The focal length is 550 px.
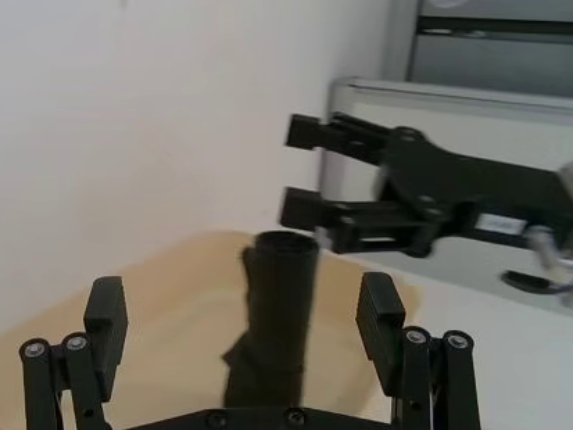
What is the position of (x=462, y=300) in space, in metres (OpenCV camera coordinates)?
(0.237, 0.117, 0.764)

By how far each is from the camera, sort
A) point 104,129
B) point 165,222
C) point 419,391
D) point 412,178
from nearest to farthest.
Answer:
1. point 419,391
2. point 412,178
3. point 104,129
4. point 165,222

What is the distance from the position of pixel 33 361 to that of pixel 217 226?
527 mm

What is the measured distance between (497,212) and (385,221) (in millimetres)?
61

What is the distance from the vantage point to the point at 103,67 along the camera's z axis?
0.433m

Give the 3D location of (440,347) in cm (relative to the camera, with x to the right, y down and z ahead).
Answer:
(4.5, 3.9, 16.3)

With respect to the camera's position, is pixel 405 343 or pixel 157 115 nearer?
pixel 405 343

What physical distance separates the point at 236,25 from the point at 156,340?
0.350m

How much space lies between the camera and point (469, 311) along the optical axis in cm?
72.6

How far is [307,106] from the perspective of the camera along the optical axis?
843 millimetres

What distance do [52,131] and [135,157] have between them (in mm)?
106

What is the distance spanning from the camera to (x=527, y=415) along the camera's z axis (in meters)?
0.531

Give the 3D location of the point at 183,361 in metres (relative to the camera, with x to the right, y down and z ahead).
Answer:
(-0.108, 0.155, 0.562)

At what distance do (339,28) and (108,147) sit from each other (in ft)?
1.747

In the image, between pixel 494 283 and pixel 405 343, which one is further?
pixel 494 283

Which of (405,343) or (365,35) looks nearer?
(405,343)

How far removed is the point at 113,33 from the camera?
1.425 feet

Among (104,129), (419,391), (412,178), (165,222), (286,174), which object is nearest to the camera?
(419,391)

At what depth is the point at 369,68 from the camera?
108.5cm

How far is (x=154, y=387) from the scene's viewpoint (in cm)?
51.6

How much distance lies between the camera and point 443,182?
0.283 meters

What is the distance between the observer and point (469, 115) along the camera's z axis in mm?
819

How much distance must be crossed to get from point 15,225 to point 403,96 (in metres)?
0.623
